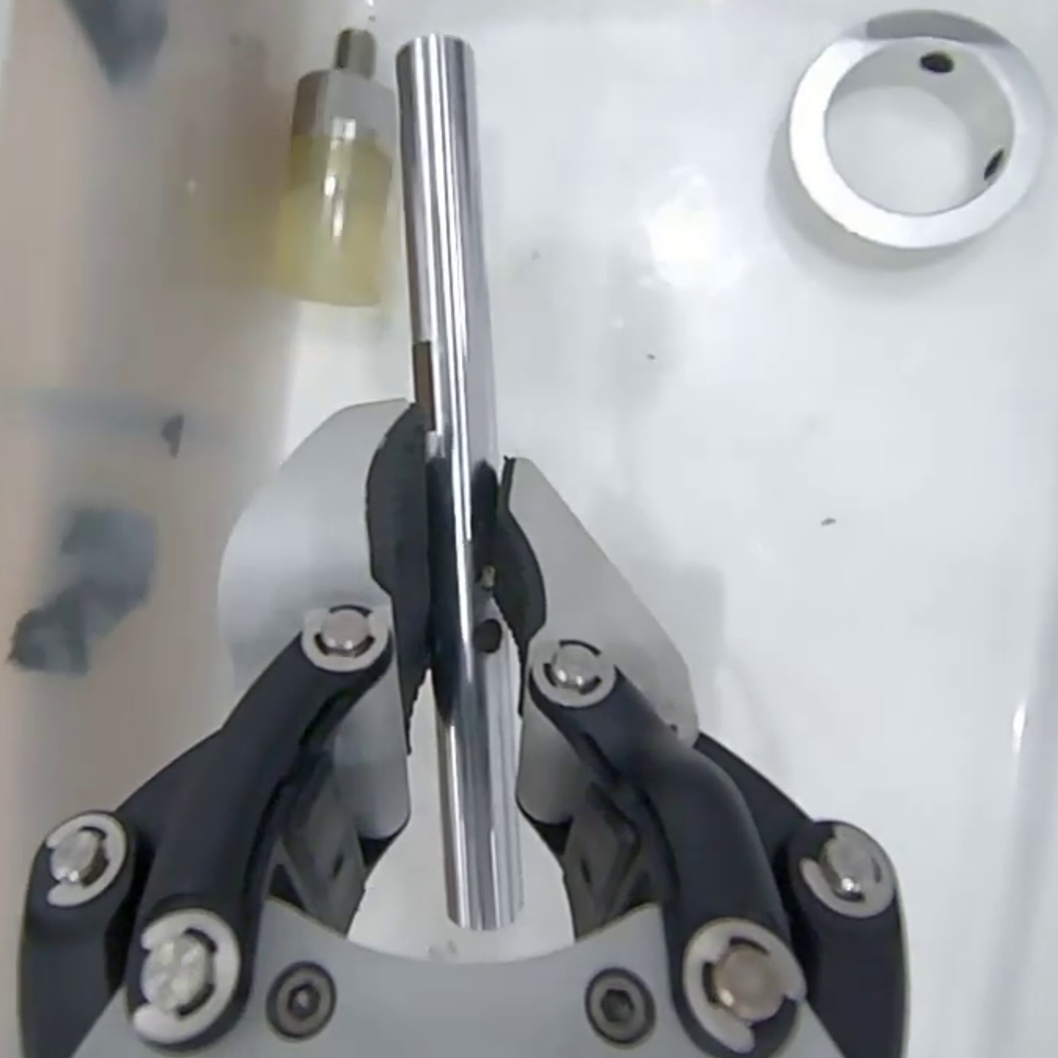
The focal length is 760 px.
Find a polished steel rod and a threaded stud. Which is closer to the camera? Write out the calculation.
Polished steel rod: pixel (442, 261), depth ~ 12.4 cm
Threaded stud: pixel (335, 200), depth ~ 17.3 cm
Depths: 12.4 < 17.3
Closer: polished steel rod
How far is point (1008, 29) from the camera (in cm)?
15.5
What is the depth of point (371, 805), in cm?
9.4
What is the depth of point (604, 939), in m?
0.065
